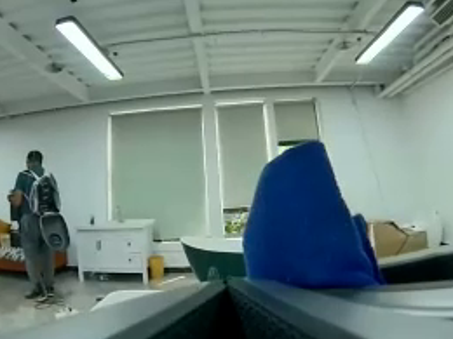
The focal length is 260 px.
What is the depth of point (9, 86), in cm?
317.6
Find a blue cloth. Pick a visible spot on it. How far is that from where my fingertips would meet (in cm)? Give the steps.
Where the fingertips would meet: at (243, 272), depth ≈ 11.0 cm
Blue cloth: at (302, 237), depth ≈ 10.5 cm
Forward = object depth − fingertip depth = 10.5 − 11.0 = -0.5 cm
Right of the fingertips ≈ 2.4 cm
Down from the fingertips ≈ -1.7 cm
Distance = √(forward² + right² + down²) = √((-0.5)² + 2.4² + (-1.7)²) = 3.0 cm
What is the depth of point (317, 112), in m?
3.958
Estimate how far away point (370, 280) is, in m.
0.092
